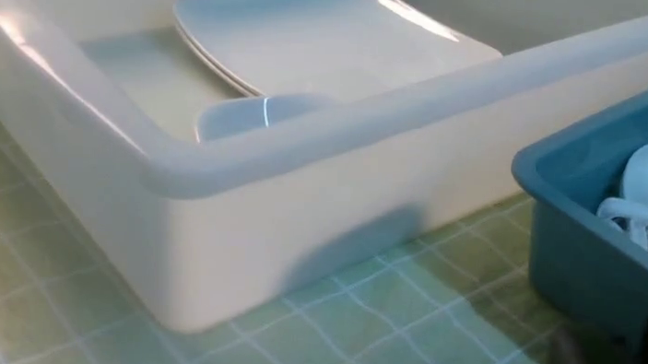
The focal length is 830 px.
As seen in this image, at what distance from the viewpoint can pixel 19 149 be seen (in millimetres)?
544

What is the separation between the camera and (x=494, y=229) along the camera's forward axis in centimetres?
52.7

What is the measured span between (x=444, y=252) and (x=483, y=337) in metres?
0.071

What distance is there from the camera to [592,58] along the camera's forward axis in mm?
502

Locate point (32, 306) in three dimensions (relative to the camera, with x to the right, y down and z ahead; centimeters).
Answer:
(-15.3, 6.5, 44.0)

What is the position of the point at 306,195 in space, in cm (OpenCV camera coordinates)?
(-0.9, 0.7, 42.8)

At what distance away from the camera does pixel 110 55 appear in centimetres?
67.4

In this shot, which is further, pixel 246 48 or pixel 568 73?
pixel 246 48

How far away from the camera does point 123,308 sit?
44.6cm

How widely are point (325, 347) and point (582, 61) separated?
22.8 cm

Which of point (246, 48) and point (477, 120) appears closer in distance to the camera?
point (477, 120)

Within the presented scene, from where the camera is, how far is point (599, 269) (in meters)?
0.441

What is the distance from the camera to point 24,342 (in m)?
0.420

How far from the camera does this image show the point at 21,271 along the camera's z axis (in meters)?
0.459

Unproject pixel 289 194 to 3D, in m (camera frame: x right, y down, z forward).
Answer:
(-0.017, 0.006, 0.420)

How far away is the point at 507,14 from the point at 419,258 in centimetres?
33.9

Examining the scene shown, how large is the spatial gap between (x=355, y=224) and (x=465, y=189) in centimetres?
8.8

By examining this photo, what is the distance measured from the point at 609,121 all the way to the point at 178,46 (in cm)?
36.4

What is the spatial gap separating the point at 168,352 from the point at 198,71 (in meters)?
0.304

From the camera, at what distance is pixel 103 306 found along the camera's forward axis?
17.51 inches

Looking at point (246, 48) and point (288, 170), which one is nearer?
point (288, 170)
